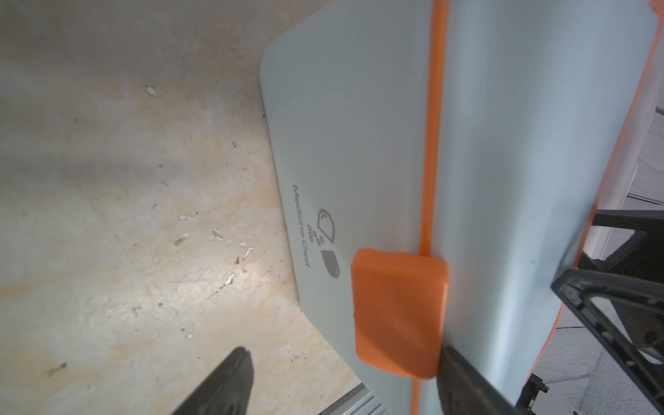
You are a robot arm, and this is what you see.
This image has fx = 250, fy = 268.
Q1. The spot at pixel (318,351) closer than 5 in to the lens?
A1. no

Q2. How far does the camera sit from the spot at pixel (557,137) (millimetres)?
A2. It's 65 mm away.

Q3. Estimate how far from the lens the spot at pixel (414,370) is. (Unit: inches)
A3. It's about 4 in away.

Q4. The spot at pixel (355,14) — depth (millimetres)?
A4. Close to 84 mm.

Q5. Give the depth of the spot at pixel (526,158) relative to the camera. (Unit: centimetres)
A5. Roughly 6 cm.

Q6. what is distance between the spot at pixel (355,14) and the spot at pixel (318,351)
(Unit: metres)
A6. Roughly 0.26 m in a straight line.

